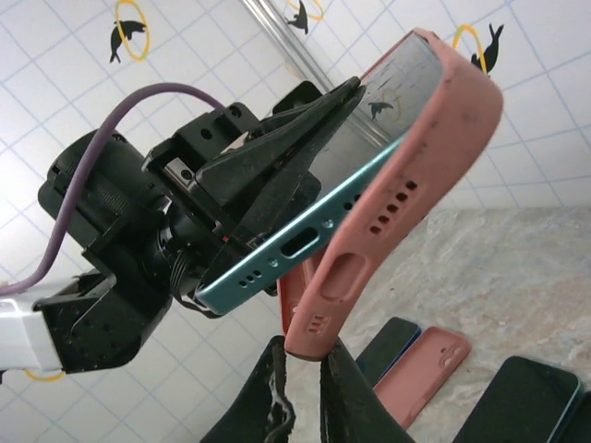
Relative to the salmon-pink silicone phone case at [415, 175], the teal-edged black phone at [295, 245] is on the left in the image.
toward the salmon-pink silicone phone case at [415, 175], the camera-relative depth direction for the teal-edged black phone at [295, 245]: closer
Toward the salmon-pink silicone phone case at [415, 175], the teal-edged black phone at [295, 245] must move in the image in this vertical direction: up.
